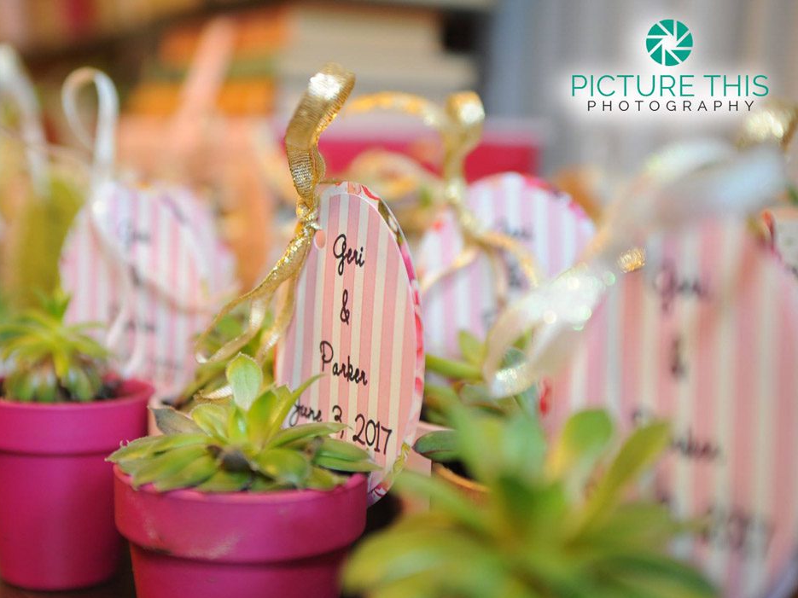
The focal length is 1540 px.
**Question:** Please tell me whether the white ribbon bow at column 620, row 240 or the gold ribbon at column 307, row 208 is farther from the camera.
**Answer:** the gold ribbon

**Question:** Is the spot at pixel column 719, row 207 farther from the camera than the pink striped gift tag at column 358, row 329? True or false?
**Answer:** false

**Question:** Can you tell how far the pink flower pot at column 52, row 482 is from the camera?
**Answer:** about 0.39 m

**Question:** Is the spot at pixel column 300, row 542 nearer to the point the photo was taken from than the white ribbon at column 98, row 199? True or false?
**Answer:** true

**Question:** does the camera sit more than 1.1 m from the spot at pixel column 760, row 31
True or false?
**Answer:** false

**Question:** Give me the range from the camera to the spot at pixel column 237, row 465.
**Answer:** about 0.32 m

